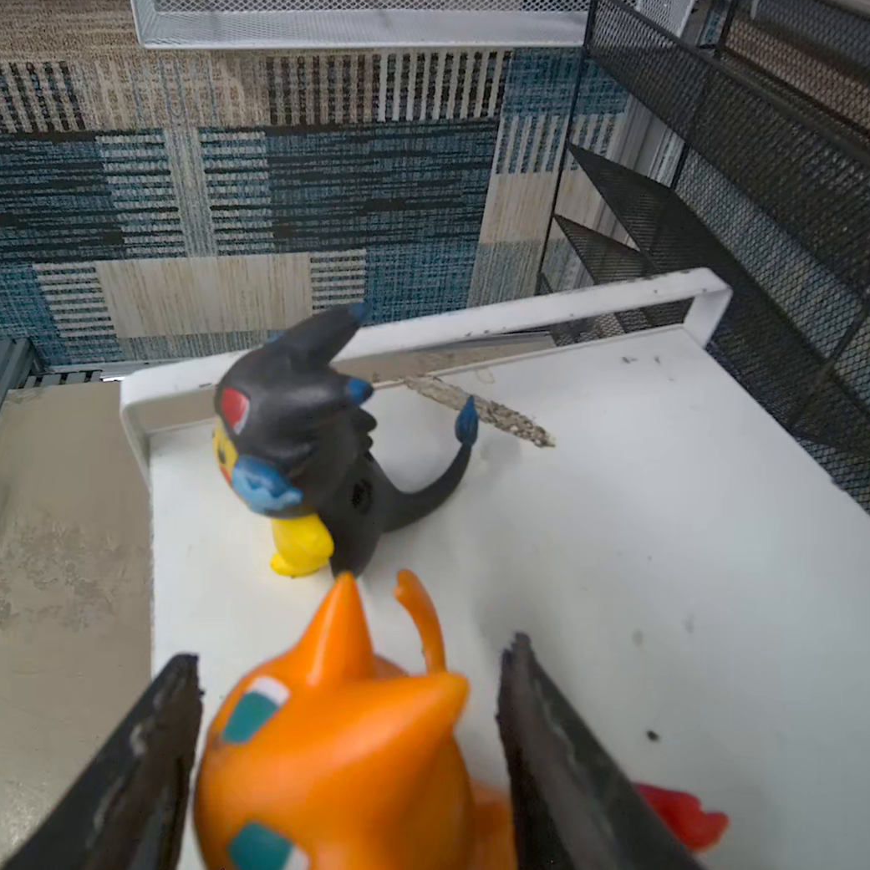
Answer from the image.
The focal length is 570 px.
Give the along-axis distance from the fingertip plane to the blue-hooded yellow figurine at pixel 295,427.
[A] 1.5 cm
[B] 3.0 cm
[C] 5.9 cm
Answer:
B
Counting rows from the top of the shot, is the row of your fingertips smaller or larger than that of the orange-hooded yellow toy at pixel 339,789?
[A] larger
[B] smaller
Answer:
B
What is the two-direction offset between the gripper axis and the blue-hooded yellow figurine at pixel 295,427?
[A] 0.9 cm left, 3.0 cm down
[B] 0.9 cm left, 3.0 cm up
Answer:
B
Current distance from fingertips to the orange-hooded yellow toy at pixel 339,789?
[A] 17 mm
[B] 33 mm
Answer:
B
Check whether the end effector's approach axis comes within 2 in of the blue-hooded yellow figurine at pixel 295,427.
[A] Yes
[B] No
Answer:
A
